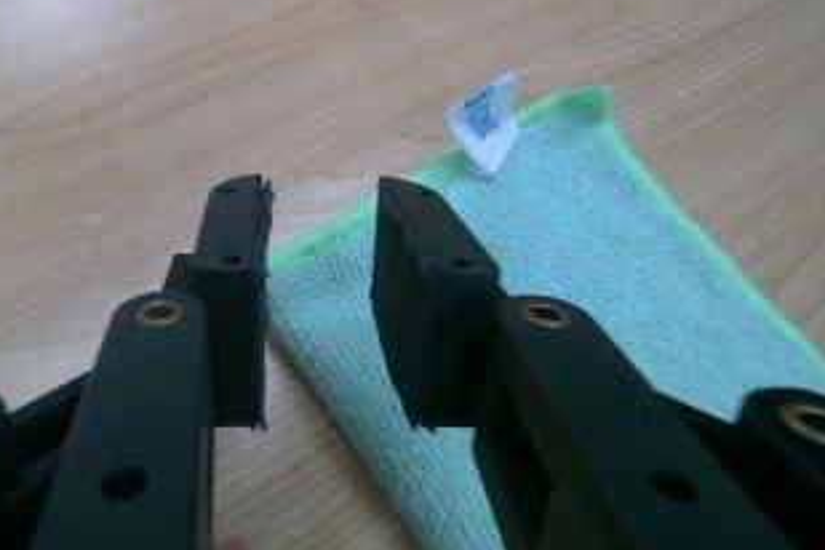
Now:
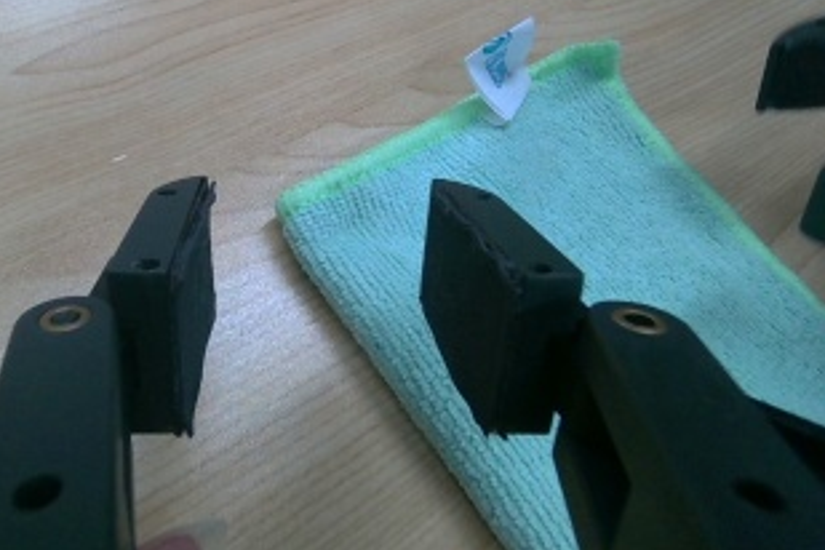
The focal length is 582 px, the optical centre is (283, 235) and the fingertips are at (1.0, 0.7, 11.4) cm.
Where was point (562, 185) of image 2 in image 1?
[550, 239]
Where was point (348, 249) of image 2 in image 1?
[323, 318]
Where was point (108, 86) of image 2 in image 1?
[83, 144]
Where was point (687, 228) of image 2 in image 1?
[683, 282]
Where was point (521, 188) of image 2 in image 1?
[507, 245]
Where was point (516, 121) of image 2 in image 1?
[503, 172]
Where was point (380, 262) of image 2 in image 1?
[355, 332]
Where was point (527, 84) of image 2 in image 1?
[514, 132]
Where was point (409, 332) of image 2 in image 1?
[384, 408]
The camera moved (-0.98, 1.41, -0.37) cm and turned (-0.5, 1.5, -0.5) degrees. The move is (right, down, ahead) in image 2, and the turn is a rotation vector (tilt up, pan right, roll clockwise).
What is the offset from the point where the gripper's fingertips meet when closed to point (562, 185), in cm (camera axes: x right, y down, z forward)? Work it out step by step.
Match in image 1: (550, 239)
Lens distortion: small
With the camera's turn undone = (550, 239) rotated by (0.5, -1.5, 0.5) degrees = (532, 236)
Disparity in y = 236 - 185 = 51 px
Pixels from centre = 236 - 235 = 1 px
Depth = (focal length * move down - pixels from centre * move ahead) / disparity = (582 * 1.41 - 1 * (-0.37)) / 51 = (820.62 - (-0.37)) / 51 = 820.99 / 51 = 16.1 cm
Right of the camera = (x - centre x) * depth / focal length = (562 - 283) * 16.1 / 582 = 7.7 cm
Down from the camera = (y - centre y) * depth / focal length = (185 - 235) * 16.1 / 582 = -1.4 cm
From the fingertips = (right, down, depth) - fingertips = (7.7, -1.4, 16.1) - (1.0, 0.7, 11.4) = (6.7, -2.1, 4.7) cm
Would the fingertips close on that exact spot? no
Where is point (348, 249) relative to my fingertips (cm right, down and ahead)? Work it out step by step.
Match in image 1: (323, 318)
Lens distortion: small
With the camera's turn undone = (323, 318) rotated by (0.5, -1.5, 0.5) degrees = (307, 313)
Disparity in y = 313 - 249 = 64 px
Pixels from centre = 313 - 235 = 78 px
Depth = (focal length * move down - pixels from centre * move ahead) / disparity = (582 * 1.41 - 78 * (-0.37)) / 64 = (820.62 - (-28.86)) / 64 = 849.48 / 64 = 13.3 cm
Right of the camera = (x - centre x) * depth / focal length = (348 - 283) * 13.3 / 582 = 1.5 cm
Down from the camera = (y - centre y) * depth / focal length = (249 - 235) * 13.3 / 582 = 0.3 cm
From the fingertips = (right, down, depth) - fingertips = (1.5, 0.3, 13.3) - (1.0, 0.7, 11.4) = (0.5, -0.4, 1.9) cm
Would the fingertips close on that exact spot? no
